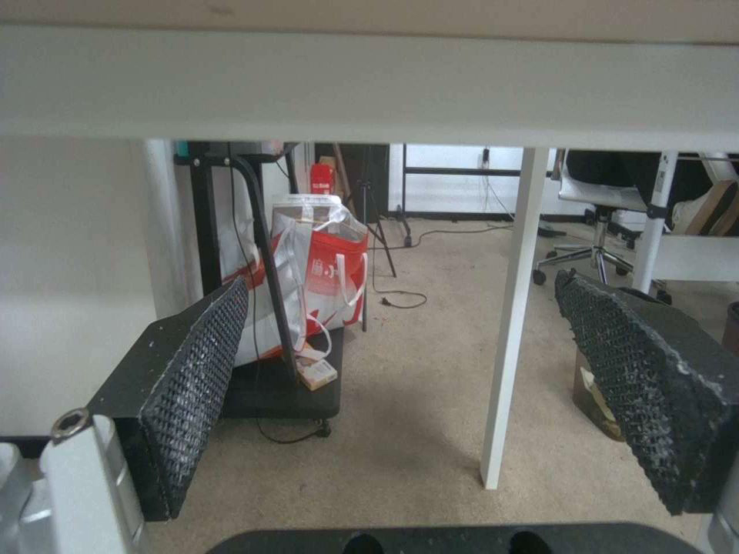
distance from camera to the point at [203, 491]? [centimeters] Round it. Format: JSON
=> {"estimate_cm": 92}
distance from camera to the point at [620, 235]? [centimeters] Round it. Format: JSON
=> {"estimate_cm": 250}
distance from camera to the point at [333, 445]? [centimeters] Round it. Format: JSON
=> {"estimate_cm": 106}
